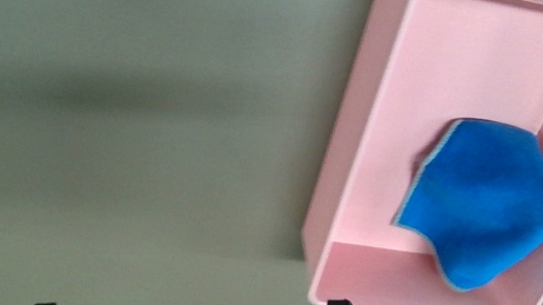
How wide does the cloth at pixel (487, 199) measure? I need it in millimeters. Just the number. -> 151
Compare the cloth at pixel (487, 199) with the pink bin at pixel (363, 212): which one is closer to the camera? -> cloth
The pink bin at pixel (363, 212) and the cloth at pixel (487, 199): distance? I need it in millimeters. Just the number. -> 129
